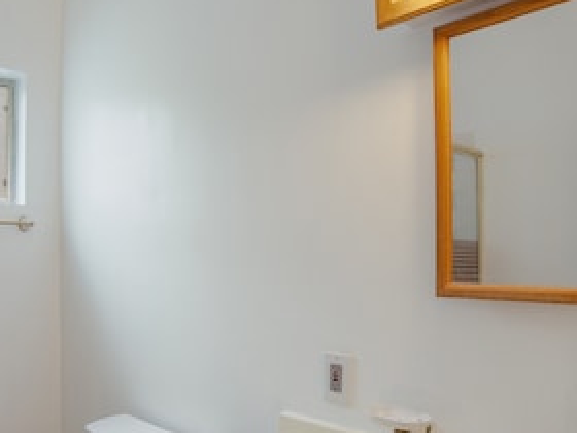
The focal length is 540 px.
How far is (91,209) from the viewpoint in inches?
79.6

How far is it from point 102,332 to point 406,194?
1248 millimetres

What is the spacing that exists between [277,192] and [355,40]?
15.1 inches

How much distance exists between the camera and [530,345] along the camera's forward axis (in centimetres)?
109

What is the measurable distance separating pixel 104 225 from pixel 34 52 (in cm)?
82

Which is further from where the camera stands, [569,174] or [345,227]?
[345,227]

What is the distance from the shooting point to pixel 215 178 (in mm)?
1609

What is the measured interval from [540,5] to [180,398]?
128 centimetres

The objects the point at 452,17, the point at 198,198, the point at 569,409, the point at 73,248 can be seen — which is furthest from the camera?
the point at 73,248

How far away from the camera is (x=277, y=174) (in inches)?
57.9

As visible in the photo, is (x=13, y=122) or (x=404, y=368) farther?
(x=13, y=122)

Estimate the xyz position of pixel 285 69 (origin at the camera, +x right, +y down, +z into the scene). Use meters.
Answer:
(-0.03, -0.37, 1.49)

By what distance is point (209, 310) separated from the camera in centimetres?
158

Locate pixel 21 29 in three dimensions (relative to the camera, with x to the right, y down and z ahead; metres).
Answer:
(-1.09, -0.76, 2.12)

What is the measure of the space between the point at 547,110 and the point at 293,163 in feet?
1.74

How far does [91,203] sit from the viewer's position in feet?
6.64

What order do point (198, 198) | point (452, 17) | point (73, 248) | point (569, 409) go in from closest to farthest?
point (569, 409)
point (452, 17)
point (198, 198)
point (73, 248)

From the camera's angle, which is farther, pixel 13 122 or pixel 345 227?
pixel 13 122

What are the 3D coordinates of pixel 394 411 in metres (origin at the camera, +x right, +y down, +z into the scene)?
(0.21, 0.41, 1.17)

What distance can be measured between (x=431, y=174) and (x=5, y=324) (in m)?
1.66

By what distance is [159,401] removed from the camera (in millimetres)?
1682

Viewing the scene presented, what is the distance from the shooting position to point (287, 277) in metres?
1.42

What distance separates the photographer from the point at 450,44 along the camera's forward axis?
1.23 m
